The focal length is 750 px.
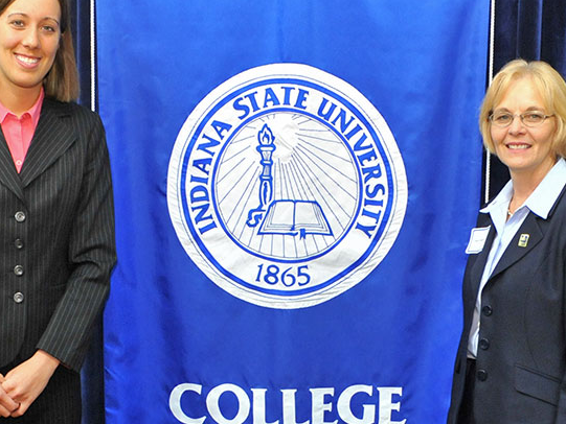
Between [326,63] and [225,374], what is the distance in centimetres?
94

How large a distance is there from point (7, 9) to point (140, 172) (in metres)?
0.62

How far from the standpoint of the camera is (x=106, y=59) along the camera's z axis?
7.01ft

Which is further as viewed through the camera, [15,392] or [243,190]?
[243,190]

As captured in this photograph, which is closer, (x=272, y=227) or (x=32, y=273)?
(x=32, y=273)

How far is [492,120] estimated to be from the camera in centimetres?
169

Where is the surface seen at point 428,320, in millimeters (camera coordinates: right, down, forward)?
(420, 313, 2161)

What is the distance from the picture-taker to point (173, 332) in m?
2.17

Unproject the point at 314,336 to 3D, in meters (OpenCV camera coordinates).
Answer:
(0.09, 0.36, 2.16)

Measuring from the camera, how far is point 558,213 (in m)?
1.52

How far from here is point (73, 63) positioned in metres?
1.82

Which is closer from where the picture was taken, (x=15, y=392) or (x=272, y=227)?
(x=15, y=392)

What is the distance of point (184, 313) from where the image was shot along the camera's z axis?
7.09 feet

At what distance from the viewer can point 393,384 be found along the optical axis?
2.17 metres

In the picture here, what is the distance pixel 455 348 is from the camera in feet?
7.05

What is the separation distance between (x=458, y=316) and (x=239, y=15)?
106cm

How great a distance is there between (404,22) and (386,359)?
3.16 ft

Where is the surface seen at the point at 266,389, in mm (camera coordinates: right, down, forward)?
(-48, 514, 2167)

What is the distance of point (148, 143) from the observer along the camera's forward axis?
7.04ft

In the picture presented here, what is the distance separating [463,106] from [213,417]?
115cm

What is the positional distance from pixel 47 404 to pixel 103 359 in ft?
2.65
